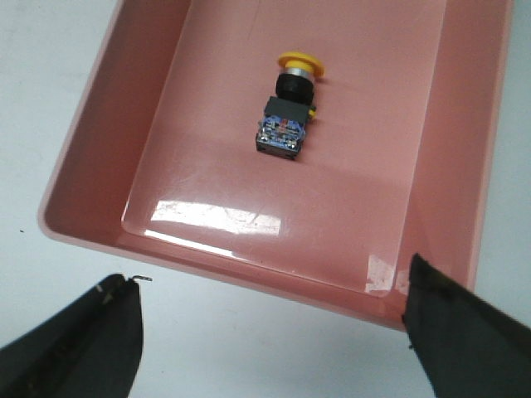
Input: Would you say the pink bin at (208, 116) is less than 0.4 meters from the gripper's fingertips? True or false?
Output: True.
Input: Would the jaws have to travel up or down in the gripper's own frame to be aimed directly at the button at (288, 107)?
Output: The gripper should go up.
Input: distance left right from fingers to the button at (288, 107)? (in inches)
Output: It comes to 0.6 inches right.
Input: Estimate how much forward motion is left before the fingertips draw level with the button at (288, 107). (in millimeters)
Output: That'd be 214 millimeters.
